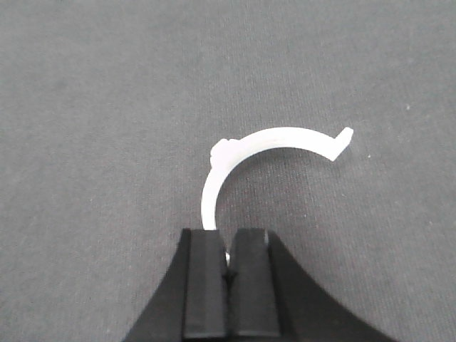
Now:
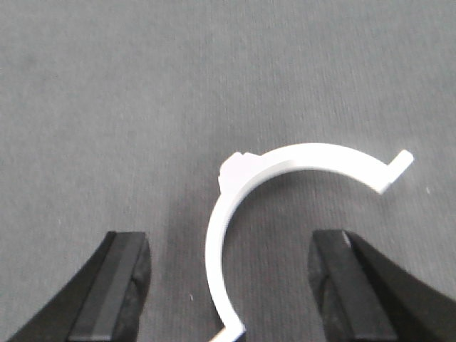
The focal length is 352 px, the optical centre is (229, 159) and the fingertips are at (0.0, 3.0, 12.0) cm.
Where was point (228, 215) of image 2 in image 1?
[218, 186]
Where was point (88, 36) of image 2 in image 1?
[106, 63]
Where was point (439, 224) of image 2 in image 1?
[377, 180]
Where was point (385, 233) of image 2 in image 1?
[337, 189]
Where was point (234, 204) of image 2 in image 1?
[222, 177]
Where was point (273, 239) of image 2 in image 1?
[254, 200]
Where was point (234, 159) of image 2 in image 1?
[221, 144]
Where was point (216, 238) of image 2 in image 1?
[210, 202]
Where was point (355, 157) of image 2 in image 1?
[311, 134]
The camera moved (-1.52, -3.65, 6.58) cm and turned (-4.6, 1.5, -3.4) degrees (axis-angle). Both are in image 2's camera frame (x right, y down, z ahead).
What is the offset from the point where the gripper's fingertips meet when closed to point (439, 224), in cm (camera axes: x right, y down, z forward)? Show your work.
Match in image 1: (377, 180)
Lens distortion: small
Corrected for the turn = (377, 180) rotated by (4.6, -1.5, 3.4) degrees = (365, 160)
Disparity in x = 365 - 439 = -74 px
Pixels from centre = 365 - 229 = 136 px
Depth = (focal length * move right - pixels from centre * move ahead) / disparity = (352 * (-1.52) - 136 * 6.58) / (-74) = (-535.04 - 894.88) / (-74) = -1429.92 / (-74) = 19.3 cm
Right of the camera ~ 11.3 cm
Down from the camera ~ 3.5 cm
Offset = (right, down, depth) - fingertips = (11.3, 3.5, 19.3) - (0.0, 3.0, 12.0) = (11.3, 0.5, 7.3) cm
Between the fingers? no
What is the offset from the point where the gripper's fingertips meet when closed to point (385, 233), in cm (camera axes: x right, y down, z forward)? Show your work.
Match in image 1: (337, 189)
Lens distortion: small
Corrected for the turn = (337, 189) rotated by (4.6, -1.5, 3.4) degrees = (325, 167)
Disparity in y = 167 - 233 = -66 px
Pixels from centre = 167 - 159 = 8 px
Depth = (focal length * move down - pixels from centre * move ahead) / disparity = (352 * (-3.65) - 8 * 6.58) / (-66) = (-1284.8 - 52.64) / (-66) = -1337.44 / (-66) = 20.3 cm
Right of the camera = (x - centre x) * depth / focal length = (385 - 229) * 20.3 / 352 = 9.0 cm
Down from the camera = (y - centre y) * depth / focal length = (233 - 159) * 20.3 / 352 = 4.3 cm
Offset = (right, down, depth) - fingertips = (9.0, 4.3, 20.3) - (0.0, 3.0, 12.0) = (9.0, 1.3, 8.3) cm
Between the fingers? no
